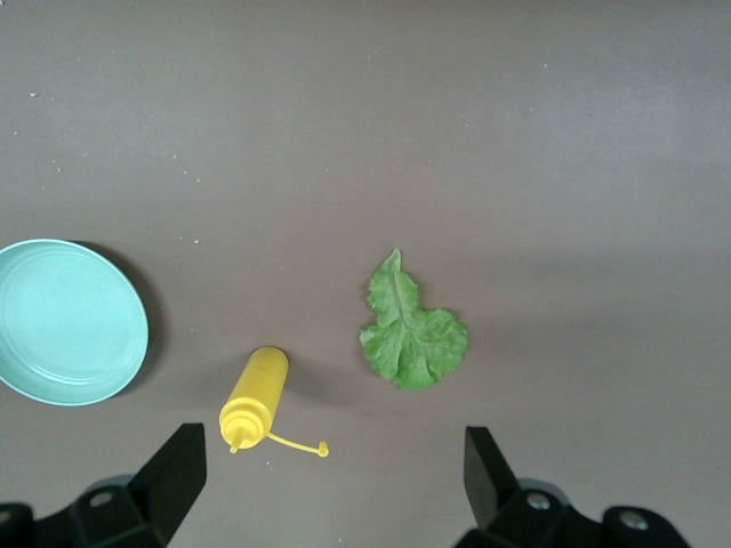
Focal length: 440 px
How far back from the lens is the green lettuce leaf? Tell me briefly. Somewhere near 525 mm.
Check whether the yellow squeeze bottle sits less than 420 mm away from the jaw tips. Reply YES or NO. YES
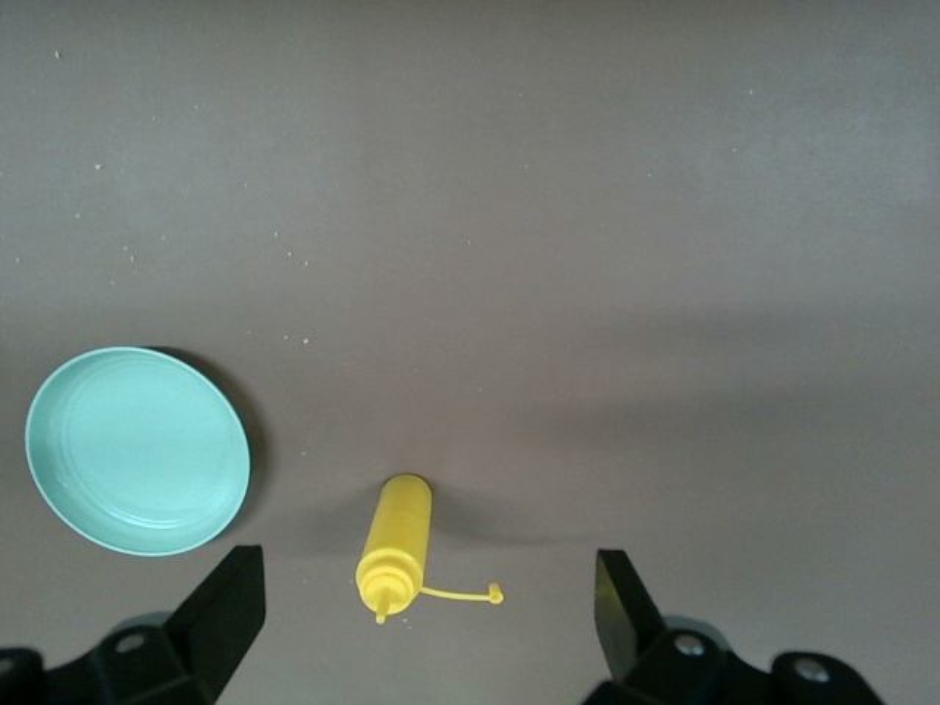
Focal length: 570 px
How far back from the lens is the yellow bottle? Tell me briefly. Somewhere near 373 mm.
